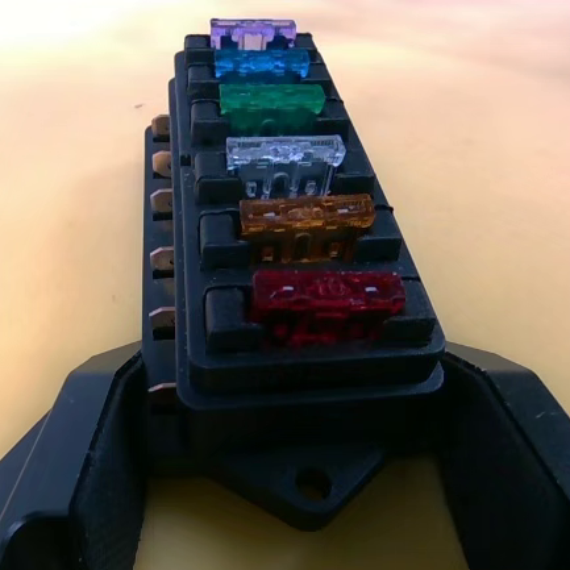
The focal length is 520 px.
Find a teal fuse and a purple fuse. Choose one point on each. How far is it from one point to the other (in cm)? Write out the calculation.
Teal fuse: pixel (238, 66), depth: about 11.8 cm
Purple fuse: pixel (229, 33), depth: about 12.6 cm
Offset across the image: about 1.2 cm
Depth offset = 12.6 - 11.8 = 0.8 cm
Total distance = sqrt(offset across the image^2 + depth offset^2) = sqrt(1.2^2 + 0.8^2) = 1.4 cm
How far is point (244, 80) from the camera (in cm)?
11.6
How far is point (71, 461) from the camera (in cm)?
6.1
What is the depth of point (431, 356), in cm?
7.3
